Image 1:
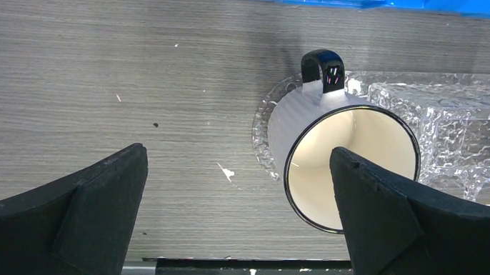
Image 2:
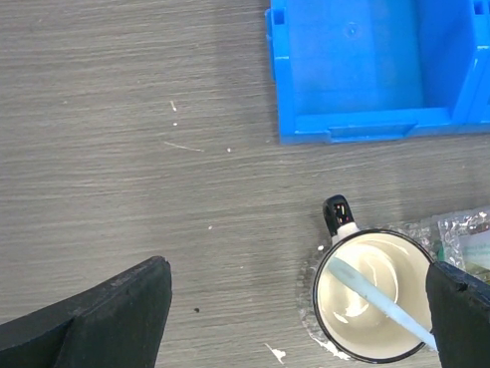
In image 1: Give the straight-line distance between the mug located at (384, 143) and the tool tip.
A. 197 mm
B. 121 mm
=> B
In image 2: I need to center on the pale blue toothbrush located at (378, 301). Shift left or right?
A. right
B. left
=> A
